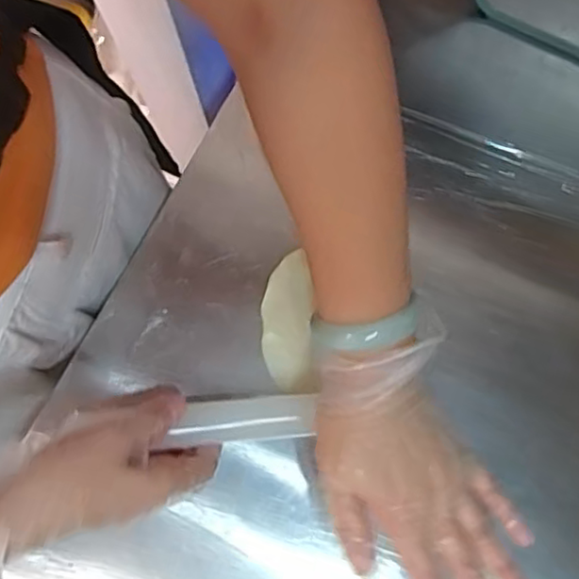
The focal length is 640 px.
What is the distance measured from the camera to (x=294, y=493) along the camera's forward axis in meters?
0.444

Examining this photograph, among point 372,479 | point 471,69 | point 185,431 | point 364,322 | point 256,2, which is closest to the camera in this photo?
point 256,2

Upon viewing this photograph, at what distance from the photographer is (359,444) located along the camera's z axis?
36.2 centimetres

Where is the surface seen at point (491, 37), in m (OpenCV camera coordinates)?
(0.179, -0.223, 0.541)

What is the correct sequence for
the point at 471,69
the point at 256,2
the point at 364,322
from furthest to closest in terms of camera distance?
the point at 471,69 → the point at 364,322 → the point at 256,2

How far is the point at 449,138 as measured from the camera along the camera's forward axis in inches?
19.56

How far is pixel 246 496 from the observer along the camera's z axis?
436 millimetres

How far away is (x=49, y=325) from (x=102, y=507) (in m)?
0.129

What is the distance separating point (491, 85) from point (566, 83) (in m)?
0.069

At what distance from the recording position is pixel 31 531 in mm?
341

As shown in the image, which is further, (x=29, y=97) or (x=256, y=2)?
(x=29, y=97)

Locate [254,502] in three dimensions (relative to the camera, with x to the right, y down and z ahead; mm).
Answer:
(-23, 139, 437)

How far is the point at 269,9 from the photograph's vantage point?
0.715 ft

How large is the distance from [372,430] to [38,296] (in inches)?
8.33

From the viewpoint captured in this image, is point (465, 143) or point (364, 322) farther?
point (465, 143)

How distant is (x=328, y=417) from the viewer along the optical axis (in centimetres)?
36.8

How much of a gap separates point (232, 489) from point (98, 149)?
0.800ft

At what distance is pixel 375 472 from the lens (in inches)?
14.24

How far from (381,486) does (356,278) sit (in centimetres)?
13.0

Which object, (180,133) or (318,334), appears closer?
(318,334)

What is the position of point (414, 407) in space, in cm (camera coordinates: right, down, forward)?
(7.1, 6.6, 36.6)

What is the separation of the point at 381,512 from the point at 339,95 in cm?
23.4

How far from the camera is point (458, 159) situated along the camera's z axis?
0.492m
